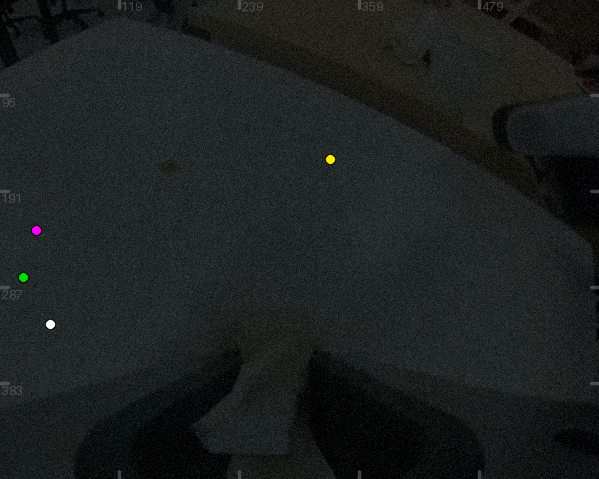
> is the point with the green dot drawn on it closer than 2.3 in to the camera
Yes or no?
no
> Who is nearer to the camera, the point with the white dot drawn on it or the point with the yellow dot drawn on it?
point with the white dot drawn on it
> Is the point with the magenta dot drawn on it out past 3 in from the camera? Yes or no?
yes
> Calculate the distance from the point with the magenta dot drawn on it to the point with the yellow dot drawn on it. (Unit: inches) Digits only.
7
